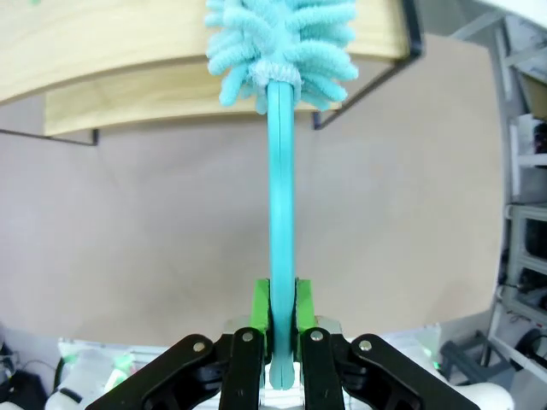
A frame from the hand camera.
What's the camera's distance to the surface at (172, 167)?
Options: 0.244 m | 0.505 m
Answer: 0.505 m
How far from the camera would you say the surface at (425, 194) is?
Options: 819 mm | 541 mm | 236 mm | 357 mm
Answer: 541 mm
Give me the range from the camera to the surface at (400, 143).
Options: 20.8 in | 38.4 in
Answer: 20.8 in
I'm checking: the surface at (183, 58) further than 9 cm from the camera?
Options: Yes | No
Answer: Yes
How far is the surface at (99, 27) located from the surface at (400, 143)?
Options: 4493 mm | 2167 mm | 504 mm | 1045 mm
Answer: 504 mm
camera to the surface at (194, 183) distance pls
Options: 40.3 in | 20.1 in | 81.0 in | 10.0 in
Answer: 20.1 in
